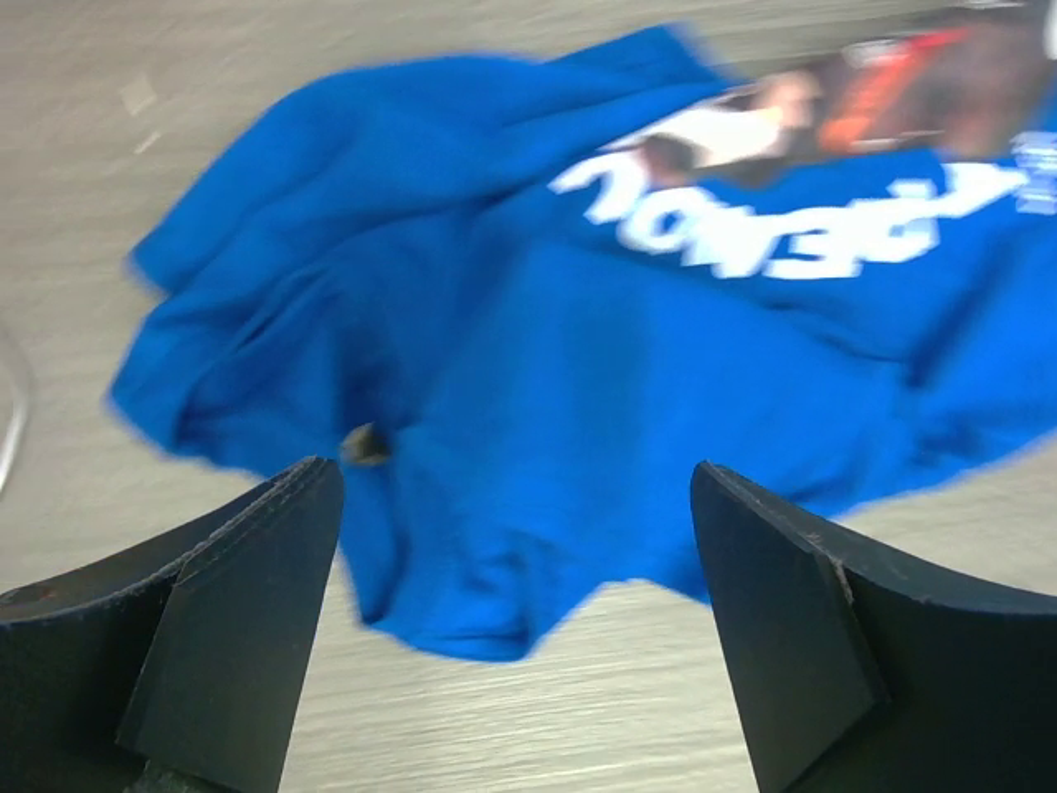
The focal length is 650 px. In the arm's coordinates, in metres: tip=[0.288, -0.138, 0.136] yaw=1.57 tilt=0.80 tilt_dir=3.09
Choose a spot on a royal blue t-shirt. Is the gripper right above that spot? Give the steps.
Royal blue t-shirt: at (423, 255)
Where the gripper would land: (502, 428)
Offset right in the image ≈ -0.028 m
Offset up in the image ≈ 0.064 m
Image right, in the arm's axes = (cos(yaw), sin(yaw)) = (cos(1.57), sin(1.57)) = (0.001, 1.000)
Image up, in the arm's axes = (-sin(yaw), cos(yaw)) = (-1.000, 0.001)
Move = offset right × image right + offset up × image up = -0.028 × (0.001, 1.000) + 0.064 × (-1.000, 0.001) = (-0.064, -0.028) m
Target = tip + move = (0.288, -0.138) + (-0.064, -0.028) = (0.224, -0.166) m
Length of the move = √((-0.064)² + (-0.028)²) = 0.070 m
Lined up (within 0.02 m)? 0.070 ≥ 0.02, so no
